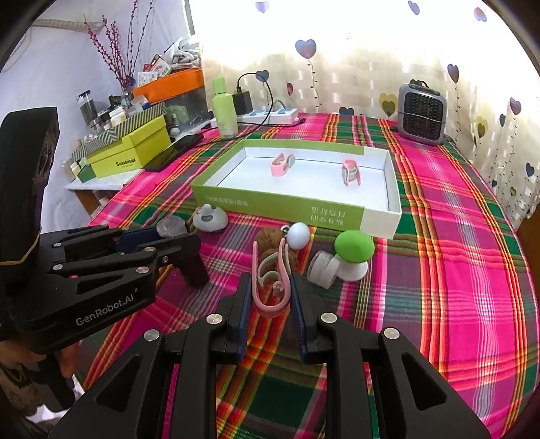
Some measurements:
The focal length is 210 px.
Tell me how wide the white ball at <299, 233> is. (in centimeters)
~2.2 centimetres
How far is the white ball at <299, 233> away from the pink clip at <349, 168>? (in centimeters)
~14.1 centimetres
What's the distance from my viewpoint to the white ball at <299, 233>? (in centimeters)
~18.4 centimetres
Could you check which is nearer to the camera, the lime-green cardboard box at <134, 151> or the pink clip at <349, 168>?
the pink clip
